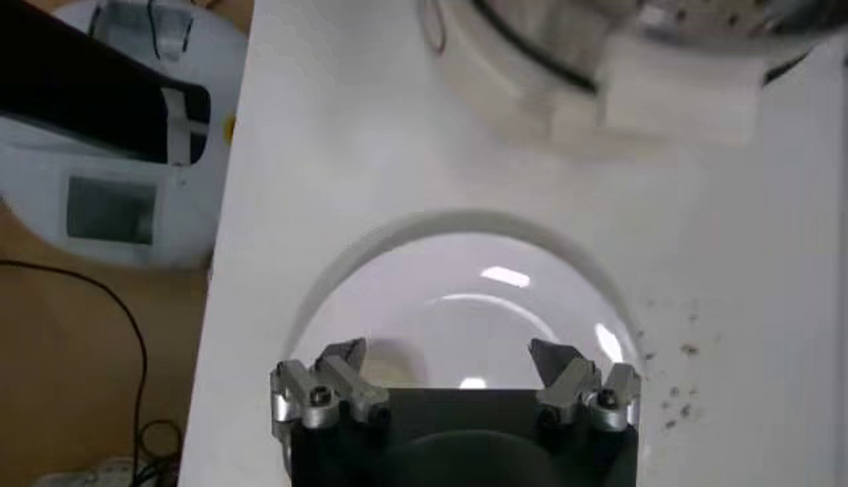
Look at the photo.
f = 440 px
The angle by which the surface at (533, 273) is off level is 23°.
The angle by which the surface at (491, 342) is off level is 2°.
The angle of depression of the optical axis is 84°.
